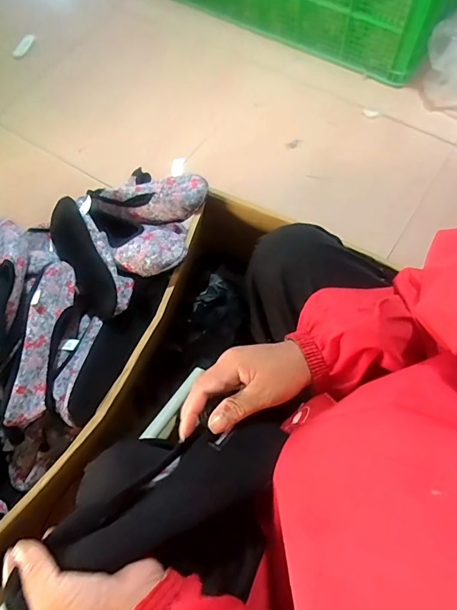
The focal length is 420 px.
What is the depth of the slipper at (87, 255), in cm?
73.3
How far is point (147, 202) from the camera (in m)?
0.73
